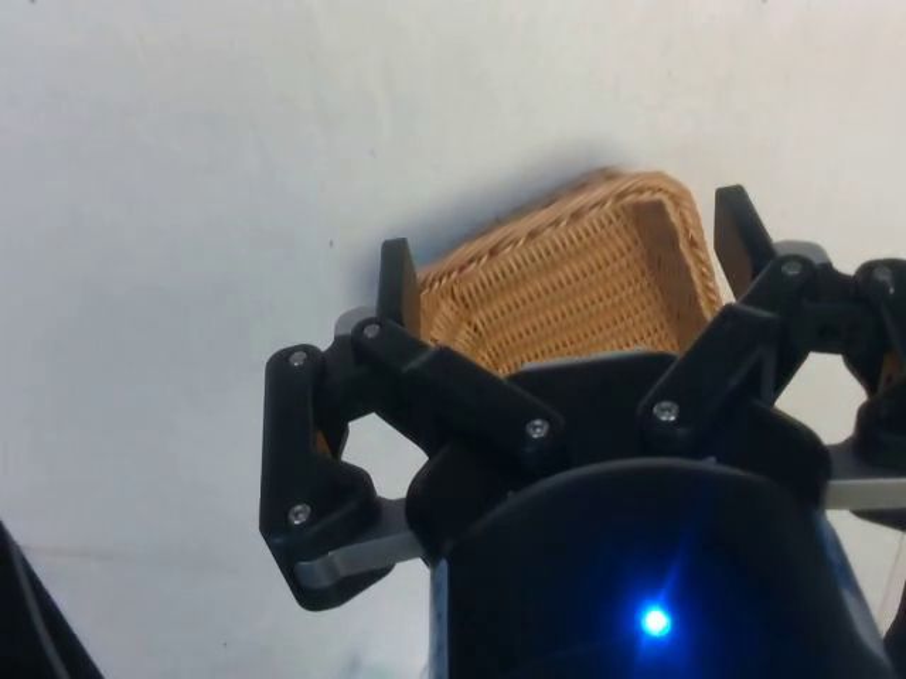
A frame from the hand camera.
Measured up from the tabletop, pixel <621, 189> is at 6.3 centimetres.
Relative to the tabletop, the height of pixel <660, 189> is 6.4 centimetres.
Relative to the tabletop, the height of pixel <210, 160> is 0.0 centimetres.
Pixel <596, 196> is 6.0 centimetres above the tabletop.
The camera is 47.7 centimetres above the tabletop.
